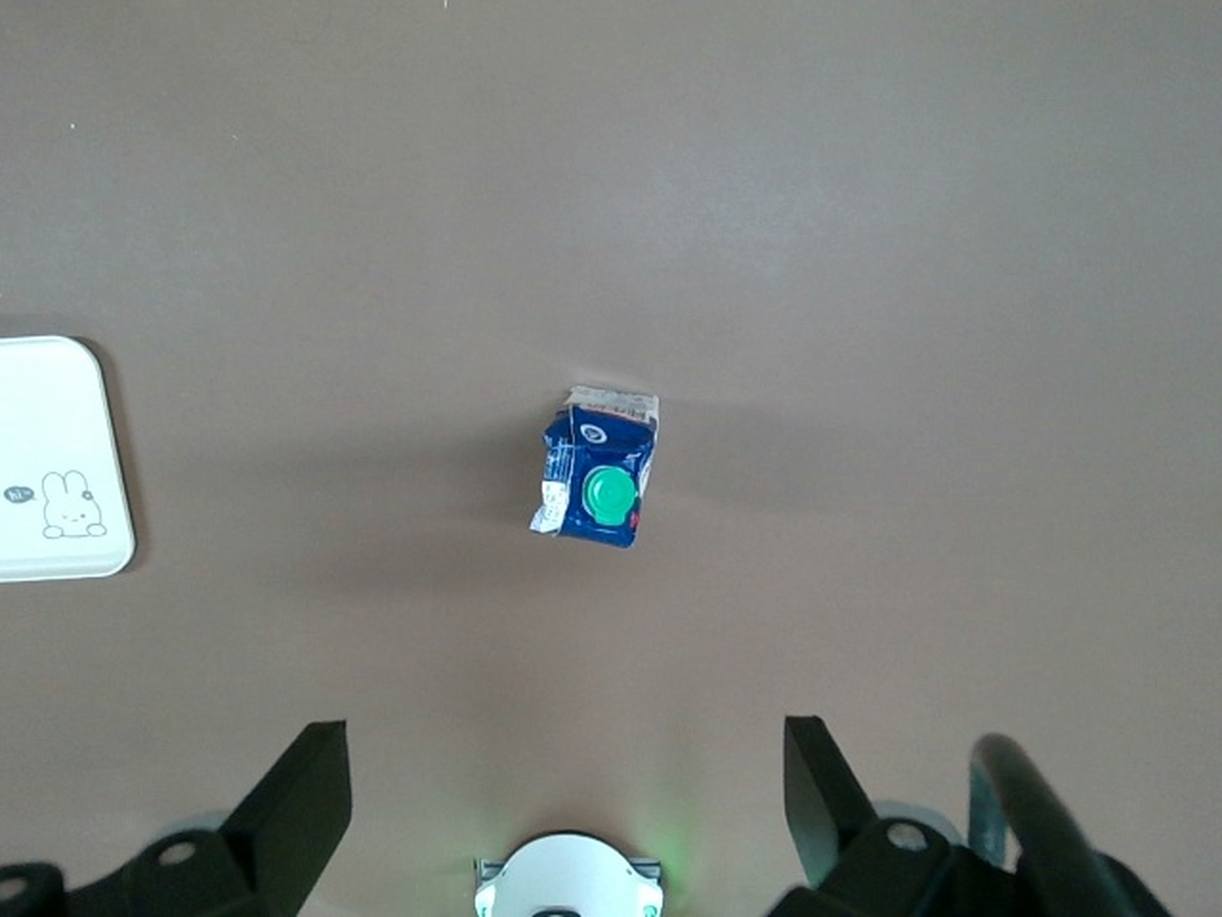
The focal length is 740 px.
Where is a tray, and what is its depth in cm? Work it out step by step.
Position in the image: (60, 459)
Endpoints: (67, 337), (67, 577)
Size in the image = 577 − 337 = 240 px
Real size ≈ 22.4 cm
Distance = focal length × real size ÷ size in the image = 740 × 22.4 ÷ 240 = 69.1 cm
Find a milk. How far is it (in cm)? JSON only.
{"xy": [602, 469], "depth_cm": 44.8}
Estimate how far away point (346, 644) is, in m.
0.694
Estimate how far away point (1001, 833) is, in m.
0.250
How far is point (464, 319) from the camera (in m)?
0.629
